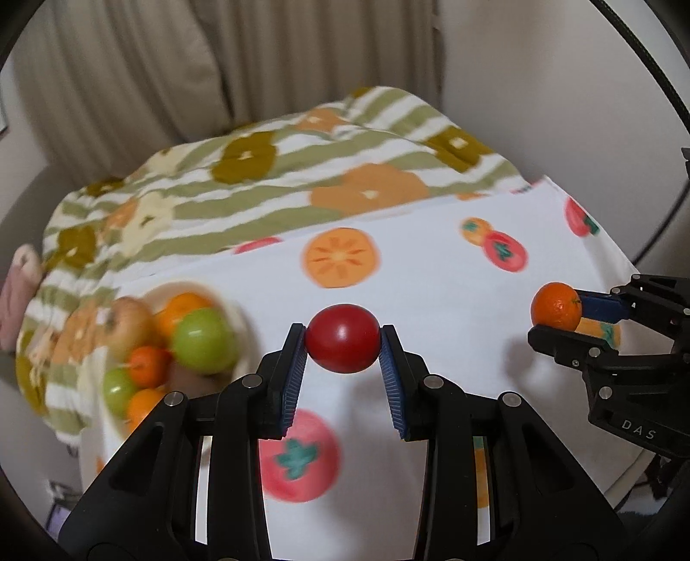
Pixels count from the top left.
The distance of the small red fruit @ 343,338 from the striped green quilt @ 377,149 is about 712 mm.
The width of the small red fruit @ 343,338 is 32 mm.
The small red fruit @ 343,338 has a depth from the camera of 104 mm.
